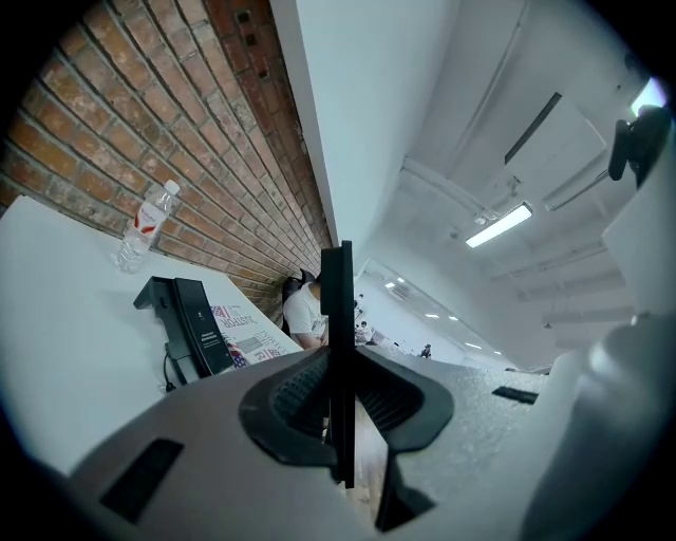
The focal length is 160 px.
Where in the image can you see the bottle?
(147,224)

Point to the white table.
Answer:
(63, 316)

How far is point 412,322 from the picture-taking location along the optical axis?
5213mm

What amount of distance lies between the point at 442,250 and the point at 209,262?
369.6cm

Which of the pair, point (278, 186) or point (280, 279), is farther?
point (280, 279)

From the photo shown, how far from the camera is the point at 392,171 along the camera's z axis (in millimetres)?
1595

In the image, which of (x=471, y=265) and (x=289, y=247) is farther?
(x=471, y=265)

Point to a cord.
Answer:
(170, 385)

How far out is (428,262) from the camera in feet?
10.202

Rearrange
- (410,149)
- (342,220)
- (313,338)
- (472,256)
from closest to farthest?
(313,338) → (342,220) → (410,149) → (472,256)

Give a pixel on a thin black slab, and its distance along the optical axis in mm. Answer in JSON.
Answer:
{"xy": [339, 316], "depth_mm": 101}

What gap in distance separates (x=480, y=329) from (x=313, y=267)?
385.3 centimetres

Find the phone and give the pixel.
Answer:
(188, 328)

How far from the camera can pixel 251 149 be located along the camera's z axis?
17.65 inches

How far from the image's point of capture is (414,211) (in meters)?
2.760

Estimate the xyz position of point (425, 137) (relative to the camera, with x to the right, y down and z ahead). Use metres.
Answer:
(1.054, -1.621, 1.501)

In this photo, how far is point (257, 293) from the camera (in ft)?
3.535

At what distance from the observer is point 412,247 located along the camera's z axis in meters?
3.190

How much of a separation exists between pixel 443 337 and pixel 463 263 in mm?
3499

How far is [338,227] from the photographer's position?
1.297m

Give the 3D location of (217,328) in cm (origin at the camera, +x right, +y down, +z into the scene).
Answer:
(-24.9, 12.0, 26.8)

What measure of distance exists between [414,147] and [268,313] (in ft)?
8.751
